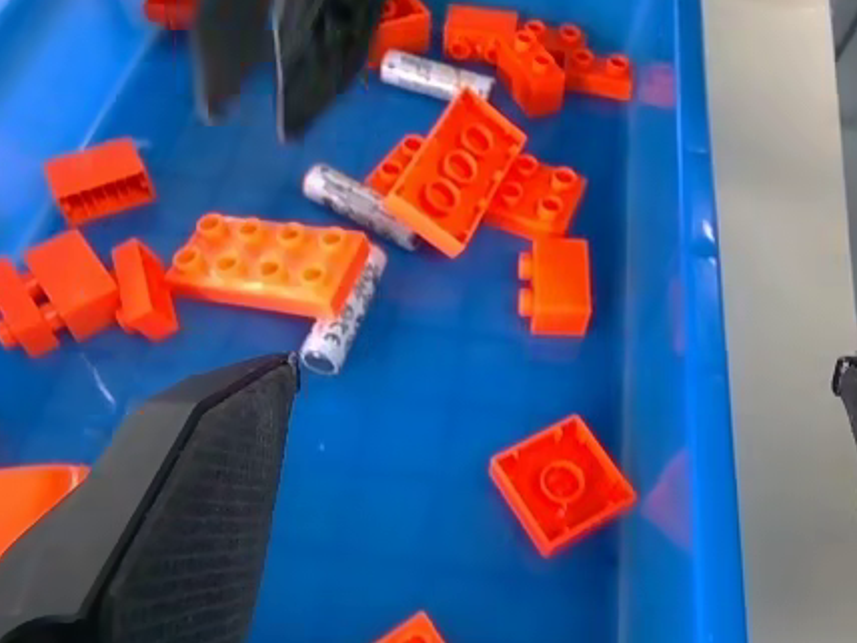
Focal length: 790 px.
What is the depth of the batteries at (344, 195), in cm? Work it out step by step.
Actual size: about 4.5 cm
Edges: (305, 174), (416, 235)
Size in the image = sqrt((416 - 305)^2 + (235 - 174)^2) = 127 px
Distance = focal length * actual size / size in the image = 790 * 4.5 / 127 = 28.0 cm
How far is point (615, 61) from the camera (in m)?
0.326
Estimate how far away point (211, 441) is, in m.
0.075
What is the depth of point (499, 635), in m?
0.207
